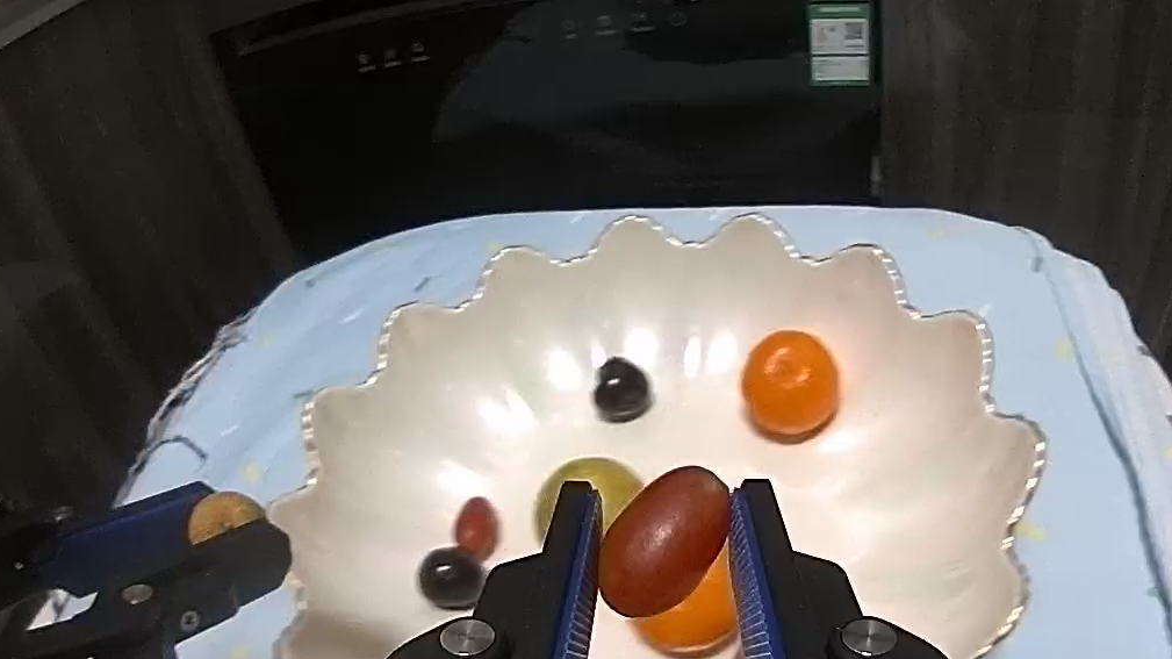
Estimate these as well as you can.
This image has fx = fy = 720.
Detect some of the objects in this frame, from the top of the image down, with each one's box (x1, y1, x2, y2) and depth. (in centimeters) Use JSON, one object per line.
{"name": "orange fruit", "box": [741, 330, 839, 438], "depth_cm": 29.7}
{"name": "dark blueberry", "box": [594, 357, 653, 423], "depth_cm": 32.7}
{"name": "green fruit", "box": [534, 457, 643, 539], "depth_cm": 25.6}
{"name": "dark blueberry", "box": [417, 546, 486, 610], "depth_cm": 25.5}
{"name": "orange fruit", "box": [633, 547, 738, 658], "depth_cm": 22.2}

